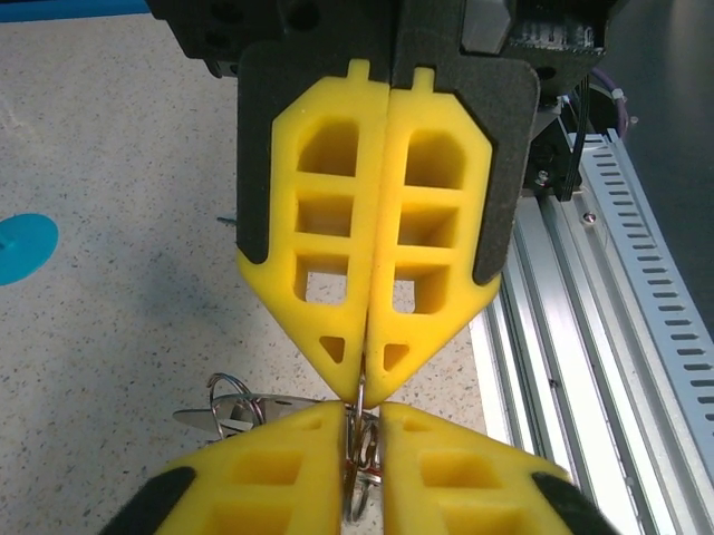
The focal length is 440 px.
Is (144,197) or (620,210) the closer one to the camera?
(620,210)

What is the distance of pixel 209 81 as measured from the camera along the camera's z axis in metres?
0.485

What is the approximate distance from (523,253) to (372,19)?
30.5cm

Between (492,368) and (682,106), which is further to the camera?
(682,106)

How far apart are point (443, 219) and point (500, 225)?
0.036ft

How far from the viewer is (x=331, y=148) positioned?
8.6 cm

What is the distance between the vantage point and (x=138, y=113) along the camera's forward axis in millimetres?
464

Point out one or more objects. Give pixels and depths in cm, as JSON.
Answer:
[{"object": "metal rail", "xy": [590, 290], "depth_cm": 32.8}]

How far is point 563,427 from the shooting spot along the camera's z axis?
282 mm

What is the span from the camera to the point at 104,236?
0.380m

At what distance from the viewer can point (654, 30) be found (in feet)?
1.590

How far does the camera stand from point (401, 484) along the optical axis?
6.1cm

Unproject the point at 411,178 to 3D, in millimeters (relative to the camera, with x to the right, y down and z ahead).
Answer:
(12, -19, 94)

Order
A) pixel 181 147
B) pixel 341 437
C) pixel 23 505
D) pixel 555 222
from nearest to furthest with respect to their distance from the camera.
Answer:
pixel 341 437 < pixel 23 505 < pixel 555 222 < pixel 181 147

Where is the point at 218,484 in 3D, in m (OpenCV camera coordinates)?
(-0.020, 0.031, 0.061)

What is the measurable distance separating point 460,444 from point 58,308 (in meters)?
0.375

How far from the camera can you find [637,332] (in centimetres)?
30.7
